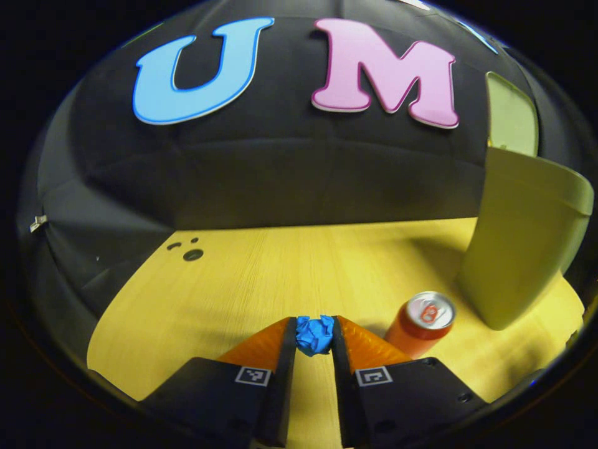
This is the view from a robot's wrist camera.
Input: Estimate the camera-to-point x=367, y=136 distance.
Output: Roughly 36.8 centimeters.
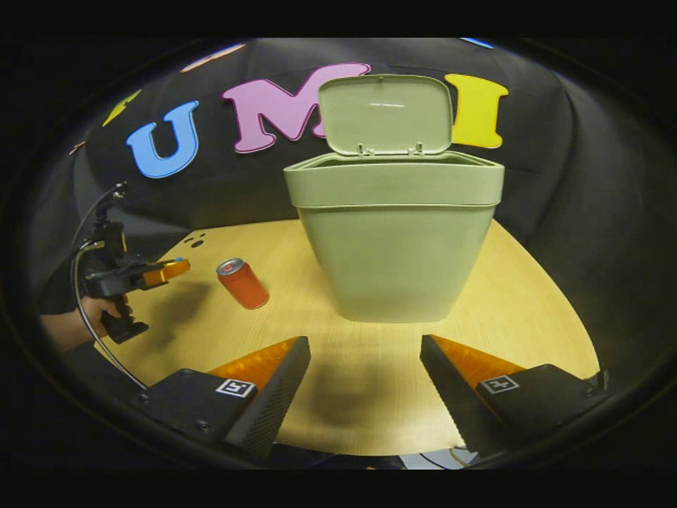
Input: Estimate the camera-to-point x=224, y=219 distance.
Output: Roughly 75.9 centimeters.
